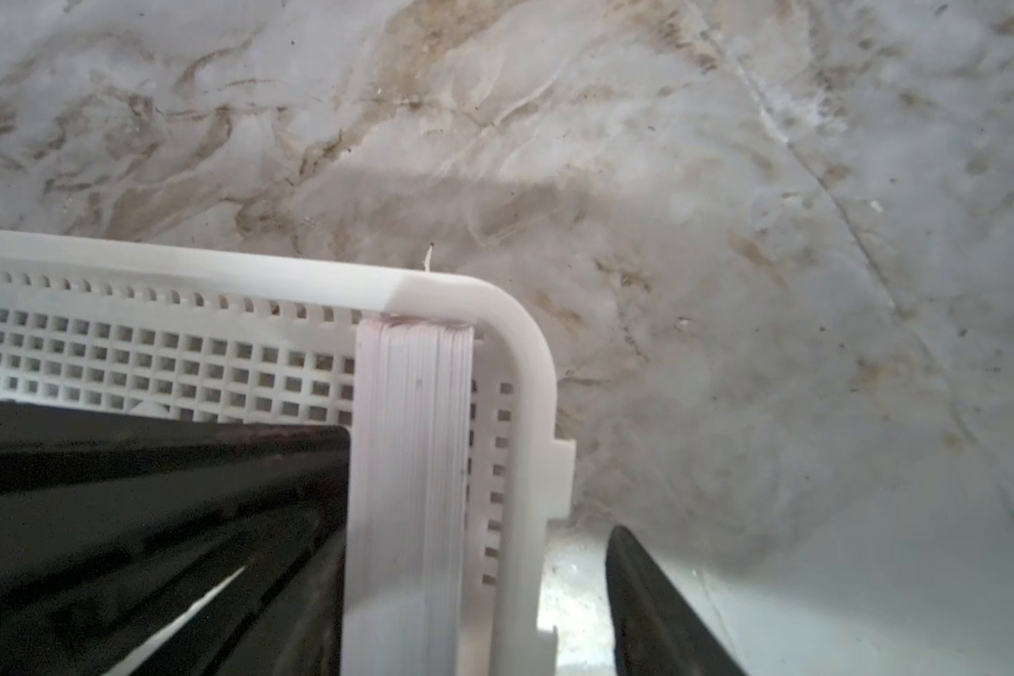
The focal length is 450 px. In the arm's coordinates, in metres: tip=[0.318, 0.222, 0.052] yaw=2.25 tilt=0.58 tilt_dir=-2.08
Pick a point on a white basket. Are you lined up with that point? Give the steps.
White basket: at (28, 317)
Where the gripper would land: (474, 555)
Gap right in the picture ≈ -0.145 m
Gap up in the picture ≈ 0.049 m
Picture right, in the arm's axes = (cos(yaw), sin(yaw)) = (cos(2.25), sin(2.25)) = (-0.628, 0.778)
Picture up, in the arm's axes = (-sin(yaw), cos(yaw)) = (-0.778, -0.628)
Move = gap right × picture right + gap up × picture up = -0.145 × (-0.628, 0.778) + 0.049 × (-0.778, -0.628) = (0.053, -0.144) m
New position = tip + move = (0.318, 0.222) + (0.053, -0.144) = (0.371, 0.078) m
Length of the move = √(0.053² + (-0.144)²) = 0.153 m
Lined up (within 0.02 m)? 0.153 ≥ 0.02, so no
